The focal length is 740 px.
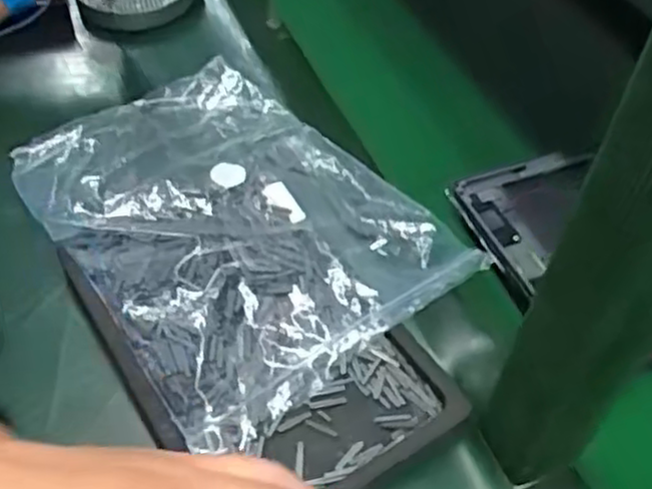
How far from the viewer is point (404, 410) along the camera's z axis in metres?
0.42

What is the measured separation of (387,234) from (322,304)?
0.244ft

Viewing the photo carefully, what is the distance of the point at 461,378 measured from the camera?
1.464ft

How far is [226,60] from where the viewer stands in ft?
2.06

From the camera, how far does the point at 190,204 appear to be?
49.6 centimetres

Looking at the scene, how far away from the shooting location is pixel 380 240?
1.613 feet

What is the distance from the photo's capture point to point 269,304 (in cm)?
46.2

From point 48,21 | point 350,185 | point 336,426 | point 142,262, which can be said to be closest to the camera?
point 336,426

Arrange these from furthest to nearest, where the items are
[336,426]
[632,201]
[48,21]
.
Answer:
[48,21] > [336,426] > [632,201]

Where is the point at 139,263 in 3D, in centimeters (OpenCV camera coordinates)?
(-11.6, 1.2, 46.3)

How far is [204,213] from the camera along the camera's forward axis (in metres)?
0.49

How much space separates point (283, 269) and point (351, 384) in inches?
3.53

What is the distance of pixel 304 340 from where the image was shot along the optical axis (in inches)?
17.39

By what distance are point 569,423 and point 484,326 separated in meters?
0.14

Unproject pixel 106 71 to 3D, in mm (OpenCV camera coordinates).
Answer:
(-193, -152, 652)

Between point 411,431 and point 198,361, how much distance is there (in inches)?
4.95

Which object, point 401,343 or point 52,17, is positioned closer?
point 401,343

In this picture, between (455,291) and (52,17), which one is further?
(52,17)

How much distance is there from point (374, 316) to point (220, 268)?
3.92 inches

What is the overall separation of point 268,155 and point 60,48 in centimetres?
25.8

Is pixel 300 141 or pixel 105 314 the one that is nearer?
pixel 105 314

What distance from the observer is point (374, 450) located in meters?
0.41

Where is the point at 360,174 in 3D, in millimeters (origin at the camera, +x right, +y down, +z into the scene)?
(25, -51, 548)
